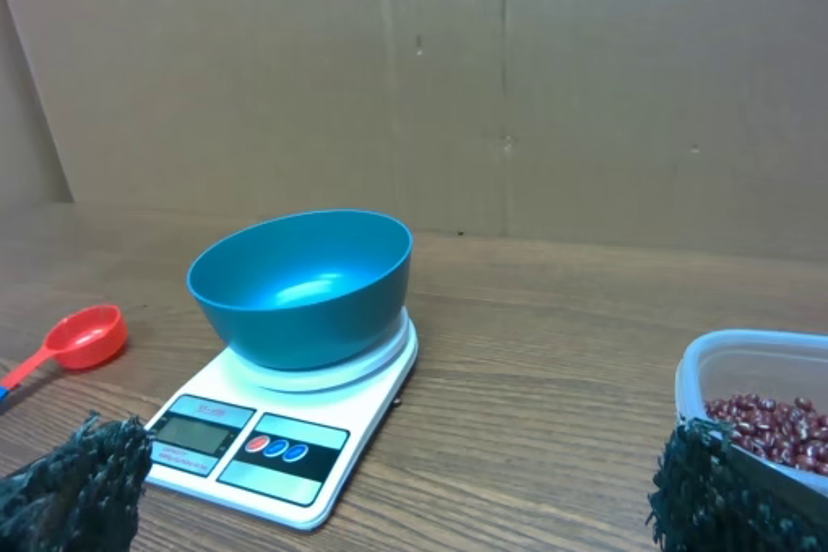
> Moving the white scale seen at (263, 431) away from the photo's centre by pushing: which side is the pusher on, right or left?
right
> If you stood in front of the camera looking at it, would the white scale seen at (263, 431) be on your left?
no
